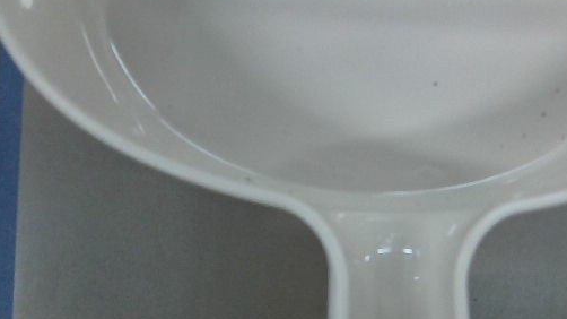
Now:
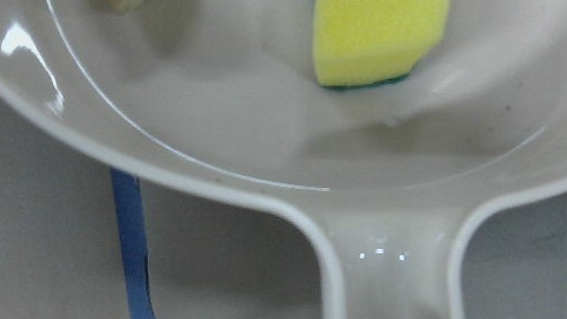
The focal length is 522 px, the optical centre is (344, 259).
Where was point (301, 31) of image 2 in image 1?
out of view
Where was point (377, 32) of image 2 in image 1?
out of view
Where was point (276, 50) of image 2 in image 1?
out of view
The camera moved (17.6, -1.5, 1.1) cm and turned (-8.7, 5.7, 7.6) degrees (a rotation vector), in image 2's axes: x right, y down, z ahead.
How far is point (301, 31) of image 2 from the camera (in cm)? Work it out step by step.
Same point in image 1: out of view, so can't triangulate
Depth: about 18.4 cm
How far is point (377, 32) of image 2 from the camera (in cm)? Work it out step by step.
Same point in image 1: out of view, so can't triangulate
Depth: about 16.9 cm
